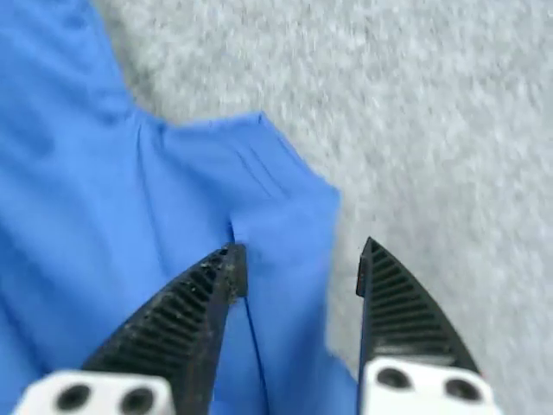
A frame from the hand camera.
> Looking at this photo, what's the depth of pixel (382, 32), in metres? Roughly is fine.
Estimated at 0.16 metres.
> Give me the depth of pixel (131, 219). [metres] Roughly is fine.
0.14 metres, roughly.
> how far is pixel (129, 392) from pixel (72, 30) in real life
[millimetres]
Best guess: 120 millimetres.
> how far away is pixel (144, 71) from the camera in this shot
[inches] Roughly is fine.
I'd say 6 inches.
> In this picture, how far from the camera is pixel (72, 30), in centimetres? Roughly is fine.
I'd say 13 centimetres.
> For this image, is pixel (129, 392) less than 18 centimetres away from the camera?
yes
